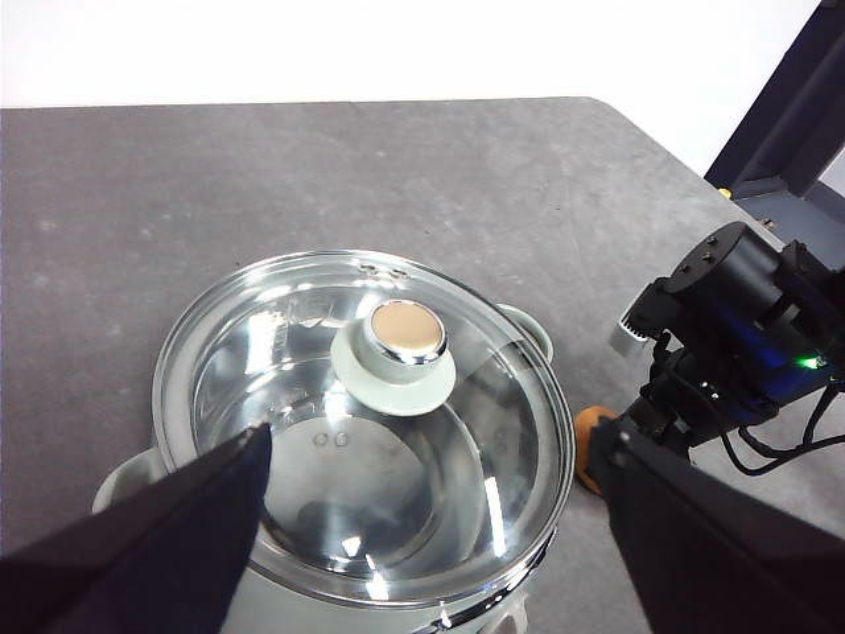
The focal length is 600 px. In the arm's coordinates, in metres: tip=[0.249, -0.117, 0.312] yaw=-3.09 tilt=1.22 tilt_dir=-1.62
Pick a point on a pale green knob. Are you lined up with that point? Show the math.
Pale green knob: at (392, 354)
Spot straight below the gripper: below the picture
Offset right in the picture ~ 0.008 m
Offset up in the picture ~ 0.130 m
Picture right, in the arm's axes = (cos(yaw), sin(yaw)) = (cos(-3.09), sin(-3.09)) = (-0.999, -0.052)
Picture up, in the arm's axes = (-sin(yaw), cos(yaw)) = (0.052, -0.999)
Move = offset right * picture right + offset up * picture up = 0.008 * (-0.999, -0.052) + 0.130 * (0.052, -0.999) = (-0.001, -0.130) m
New position = tip + move = (0.249, -0.117) + (-0.001, -0.130) = (0.248, -0.247) m
Distance to move = sqrt((-0.001)**2 + (-0.130)**2) = 0.130 m
Lined up (within 0.02 m)? 0.130 >= 0.02, so no
